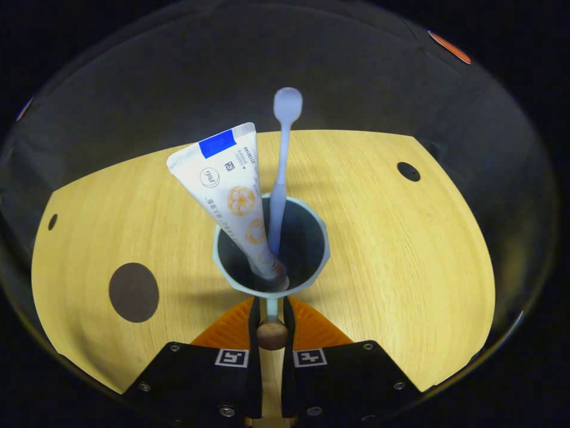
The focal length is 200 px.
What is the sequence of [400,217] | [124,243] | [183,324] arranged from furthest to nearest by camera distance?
1. [400,217]
2. [124,243]
3. [183,324]

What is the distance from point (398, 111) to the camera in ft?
1.025

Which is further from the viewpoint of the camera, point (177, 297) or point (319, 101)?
point (319, 101)

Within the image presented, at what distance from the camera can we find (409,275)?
0.211 metres

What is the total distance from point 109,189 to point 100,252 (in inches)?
6.09

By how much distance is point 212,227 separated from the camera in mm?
227

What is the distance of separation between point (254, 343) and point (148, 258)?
0.198 meters

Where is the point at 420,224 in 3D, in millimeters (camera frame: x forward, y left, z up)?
(257, -217, -13)

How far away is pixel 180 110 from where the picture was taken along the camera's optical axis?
0.256 m

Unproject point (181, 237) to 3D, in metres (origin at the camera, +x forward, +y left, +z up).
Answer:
(0.211, 0.125, -0.030)

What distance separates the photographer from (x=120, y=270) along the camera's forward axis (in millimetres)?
181

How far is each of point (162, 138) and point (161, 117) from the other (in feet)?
0.170

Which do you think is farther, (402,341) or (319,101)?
(319,101)

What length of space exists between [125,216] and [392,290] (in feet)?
1.297

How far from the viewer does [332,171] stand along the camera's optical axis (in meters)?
0.294

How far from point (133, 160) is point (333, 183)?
393 mm

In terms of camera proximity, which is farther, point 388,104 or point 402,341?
point 388,104

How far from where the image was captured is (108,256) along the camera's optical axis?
188 millimetres

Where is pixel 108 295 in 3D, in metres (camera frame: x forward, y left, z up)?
(0.156, 0.234, -0.118)

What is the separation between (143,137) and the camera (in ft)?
0.906

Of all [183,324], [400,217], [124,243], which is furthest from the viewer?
[400,217]

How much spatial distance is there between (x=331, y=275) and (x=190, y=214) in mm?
193

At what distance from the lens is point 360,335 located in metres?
0.164
